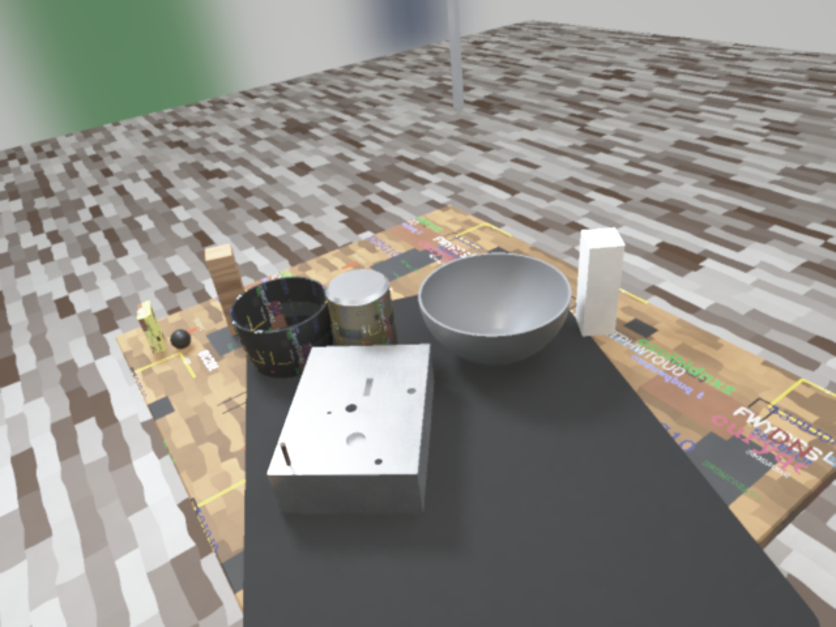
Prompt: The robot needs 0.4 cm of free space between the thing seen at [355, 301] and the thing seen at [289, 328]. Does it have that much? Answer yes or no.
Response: yes

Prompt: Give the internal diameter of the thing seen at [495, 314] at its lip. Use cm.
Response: 17.0

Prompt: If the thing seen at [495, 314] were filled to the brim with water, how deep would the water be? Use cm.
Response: 8.1

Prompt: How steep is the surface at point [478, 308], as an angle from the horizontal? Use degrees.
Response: 45

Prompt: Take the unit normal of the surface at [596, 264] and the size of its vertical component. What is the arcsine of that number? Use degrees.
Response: 0

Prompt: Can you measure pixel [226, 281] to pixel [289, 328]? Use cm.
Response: 14.7

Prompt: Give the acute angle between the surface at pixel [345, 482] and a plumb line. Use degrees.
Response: 0

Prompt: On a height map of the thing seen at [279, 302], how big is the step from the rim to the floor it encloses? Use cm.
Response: 7.0

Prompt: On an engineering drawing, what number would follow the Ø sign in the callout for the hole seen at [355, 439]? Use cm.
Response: 2.0

